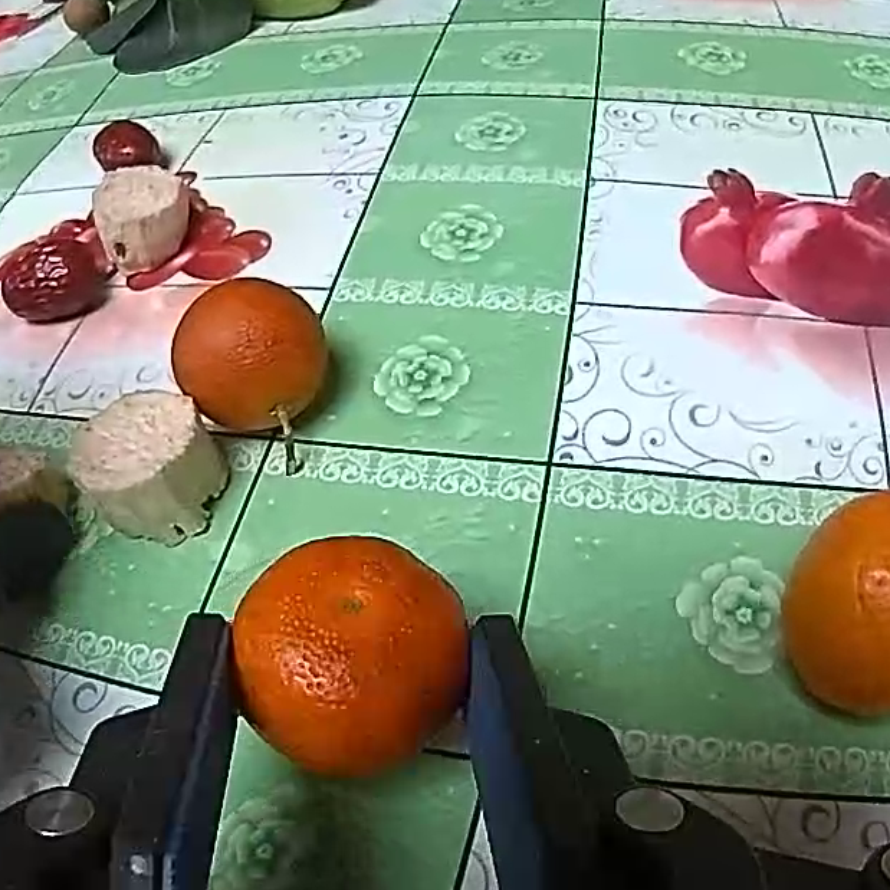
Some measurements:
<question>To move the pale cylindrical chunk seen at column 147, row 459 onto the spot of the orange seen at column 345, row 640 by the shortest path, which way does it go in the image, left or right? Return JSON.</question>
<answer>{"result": "right"}</answer>
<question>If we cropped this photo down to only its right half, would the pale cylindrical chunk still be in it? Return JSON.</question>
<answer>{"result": "no"}</answer>
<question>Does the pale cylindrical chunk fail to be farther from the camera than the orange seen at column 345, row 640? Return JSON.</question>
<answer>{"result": "no"}</answer>
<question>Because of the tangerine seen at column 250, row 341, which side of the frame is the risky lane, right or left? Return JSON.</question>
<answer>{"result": "left"}</answer>
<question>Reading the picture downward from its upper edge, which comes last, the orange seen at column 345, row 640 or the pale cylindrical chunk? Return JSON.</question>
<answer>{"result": "the orange"}</answer>
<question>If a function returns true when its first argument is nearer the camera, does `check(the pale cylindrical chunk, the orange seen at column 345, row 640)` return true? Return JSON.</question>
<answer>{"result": "no"}</answer>
